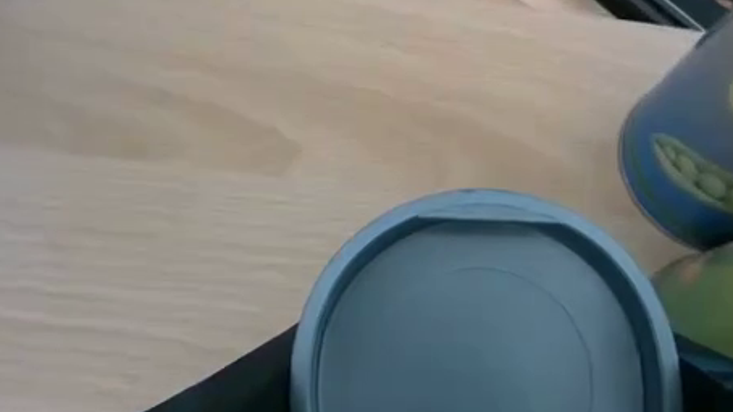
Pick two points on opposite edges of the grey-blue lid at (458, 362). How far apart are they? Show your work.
True size ≈ 6.2 cm
Opposite edges: (293, 362), (677, 362)
Size in the image = 677 − 293 = 384 px
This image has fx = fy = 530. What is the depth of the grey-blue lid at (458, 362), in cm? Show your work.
Distance = focal length × true size ÷ size in the image = 530 × 6.2 ÷ 384 = 8.6 cm
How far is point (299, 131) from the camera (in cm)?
18.2
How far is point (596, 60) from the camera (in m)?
0.20
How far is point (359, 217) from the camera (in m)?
0.18
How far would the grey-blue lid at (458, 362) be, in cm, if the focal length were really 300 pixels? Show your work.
Distance = focal length × true size ÷ size in the image = 300 × 6.2 ÷ 384 = 4.8 cm
